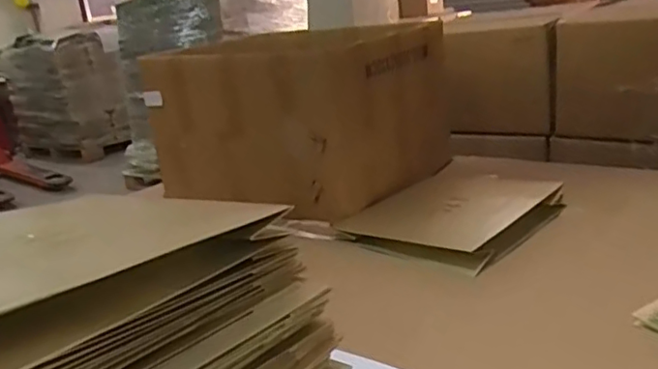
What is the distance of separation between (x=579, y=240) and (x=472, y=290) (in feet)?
0.795

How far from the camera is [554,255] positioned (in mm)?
927

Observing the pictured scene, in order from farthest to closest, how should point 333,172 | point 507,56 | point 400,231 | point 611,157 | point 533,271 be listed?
point 507,56, point 611,157, point 333,172, point 400,231, point 533,271

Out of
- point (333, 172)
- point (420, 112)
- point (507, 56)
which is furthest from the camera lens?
point (507, 56)

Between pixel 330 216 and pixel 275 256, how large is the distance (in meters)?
0.618

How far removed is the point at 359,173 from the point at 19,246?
0.631 metres

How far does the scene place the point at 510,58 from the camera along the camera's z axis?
5.370 feet

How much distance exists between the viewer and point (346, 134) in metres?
1.107

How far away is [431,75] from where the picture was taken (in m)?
1.349

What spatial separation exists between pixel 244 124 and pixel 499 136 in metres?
0.730

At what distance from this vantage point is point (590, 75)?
55.09 inches

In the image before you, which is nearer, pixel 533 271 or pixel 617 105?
pixel 533 271

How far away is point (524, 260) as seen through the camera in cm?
91.5

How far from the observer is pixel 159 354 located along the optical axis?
459 millimetres

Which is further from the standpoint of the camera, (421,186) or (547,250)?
(421,186)

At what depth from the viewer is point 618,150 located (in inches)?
55.26

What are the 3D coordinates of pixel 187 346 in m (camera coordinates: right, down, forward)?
(-0.110, 0.126, 0.476)

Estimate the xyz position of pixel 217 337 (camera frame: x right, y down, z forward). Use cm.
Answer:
(-9.0, 12.4, 49.4)

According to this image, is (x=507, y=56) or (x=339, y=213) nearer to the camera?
(x=339, y=213)

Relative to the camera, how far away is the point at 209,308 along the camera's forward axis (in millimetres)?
499

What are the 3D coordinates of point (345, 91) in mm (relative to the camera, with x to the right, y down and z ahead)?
(30, -165, 1080)

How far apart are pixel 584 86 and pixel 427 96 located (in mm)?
393

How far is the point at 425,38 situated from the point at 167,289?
99.0 cm
